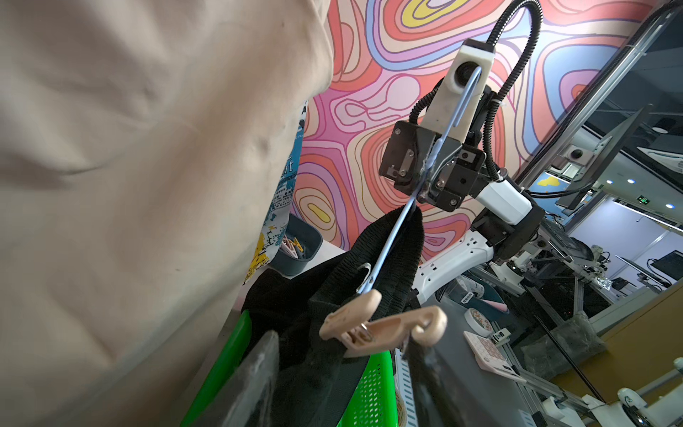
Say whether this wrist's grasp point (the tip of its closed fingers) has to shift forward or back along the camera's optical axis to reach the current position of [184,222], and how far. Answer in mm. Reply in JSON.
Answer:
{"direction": "forward", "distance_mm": 22}

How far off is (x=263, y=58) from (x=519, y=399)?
90.2cm

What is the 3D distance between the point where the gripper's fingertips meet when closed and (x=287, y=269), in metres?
0.512

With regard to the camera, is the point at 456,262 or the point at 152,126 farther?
the point at 456,262

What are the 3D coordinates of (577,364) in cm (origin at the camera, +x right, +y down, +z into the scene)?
(184.6, 113.8, 187.1)

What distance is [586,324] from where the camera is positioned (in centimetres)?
194.7

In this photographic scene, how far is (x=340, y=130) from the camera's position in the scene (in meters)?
0.717

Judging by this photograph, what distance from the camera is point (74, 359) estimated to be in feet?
0.369

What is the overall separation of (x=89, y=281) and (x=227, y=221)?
0.064 meters

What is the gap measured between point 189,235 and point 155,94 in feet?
0.198

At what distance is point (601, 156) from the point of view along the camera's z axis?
0.548 m

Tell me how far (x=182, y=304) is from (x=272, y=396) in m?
0.087

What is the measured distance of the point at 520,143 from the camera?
27.12 inches

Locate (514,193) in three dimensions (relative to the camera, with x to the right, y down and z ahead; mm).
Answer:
(322, -29, 448)

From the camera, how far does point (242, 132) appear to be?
0.380 feet

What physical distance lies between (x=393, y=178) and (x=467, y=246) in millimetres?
346

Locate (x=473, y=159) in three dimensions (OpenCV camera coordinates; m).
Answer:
(0.144, -0.052, 0.264)

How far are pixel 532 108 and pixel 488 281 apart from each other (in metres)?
0.879

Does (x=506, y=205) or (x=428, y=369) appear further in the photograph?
(x=506, y=205)

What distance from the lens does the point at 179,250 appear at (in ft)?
0.393

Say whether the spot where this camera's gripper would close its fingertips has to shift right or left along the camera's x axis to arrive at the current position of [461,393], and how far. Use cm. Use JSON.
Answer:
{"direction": "right", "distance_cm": 3.1}

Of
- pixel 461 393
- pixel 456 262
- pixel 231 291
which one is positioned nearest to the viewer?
pixel 461 393

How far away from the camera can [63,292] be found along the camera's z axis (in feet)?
0.353

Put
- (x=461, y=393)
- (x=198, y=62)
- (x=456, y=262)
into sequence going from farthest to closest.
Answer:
(x=456, y=262), (x=198, y=62), (x=461, y=393)

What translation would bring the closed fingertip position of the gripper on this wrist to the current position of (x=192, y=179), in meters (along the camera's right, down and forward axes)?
(-0.073, -0.064, 0.020)

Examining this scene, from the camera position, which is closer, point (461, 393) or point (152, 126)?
point (461, 393)

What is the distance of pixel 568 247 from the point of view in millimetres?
662
